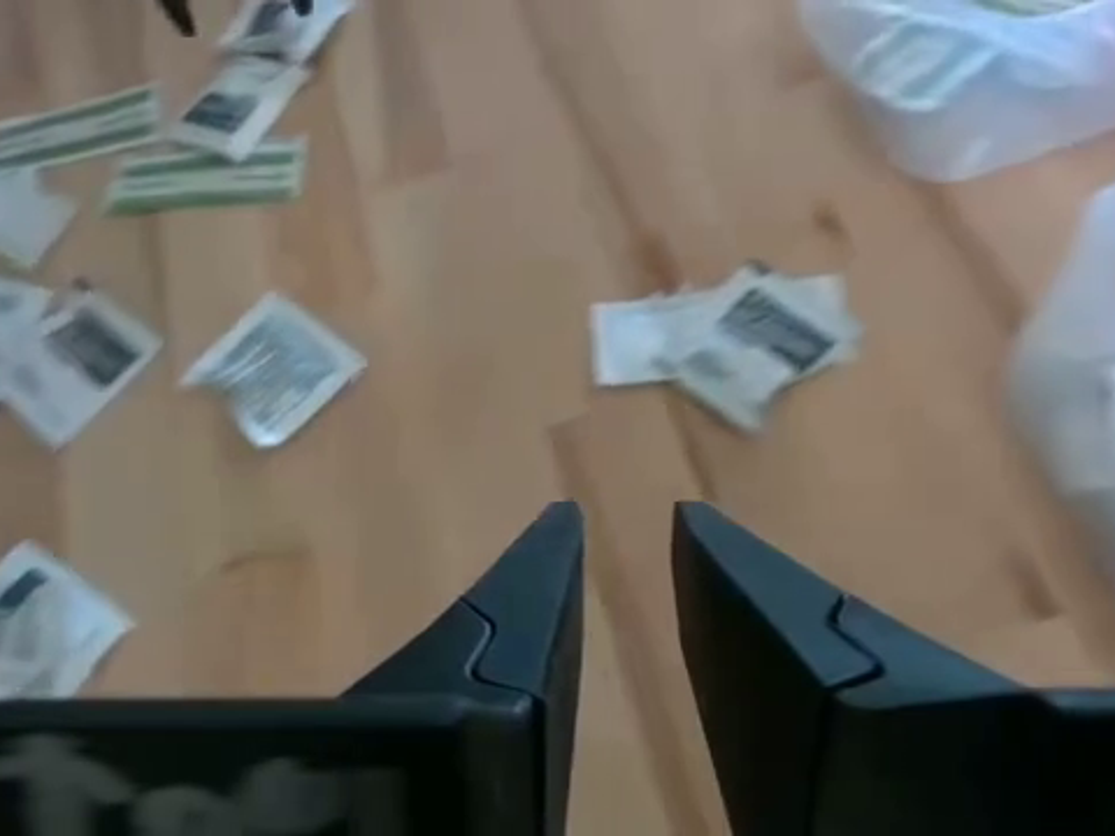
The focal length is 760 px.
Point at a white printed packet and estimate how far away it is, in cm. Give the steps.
Pixel: (282, 363)
Edges: (233, 412), (322, 324)
Apparent span = √((322 − 233)² + (412 − 324)²) = 125 px
True span ≈ 4.7 cm
Distance from the camera = focal length × true span / apparent span = 760 × 4.7 / 125 = 28.6 cm
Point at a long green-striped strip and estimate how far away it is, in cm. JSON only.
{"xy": [133, 96], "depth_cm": 35.7}
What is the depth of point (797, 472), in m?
0.251
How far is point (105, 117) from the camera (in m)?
0.354
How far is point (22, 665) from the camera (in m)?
0.243
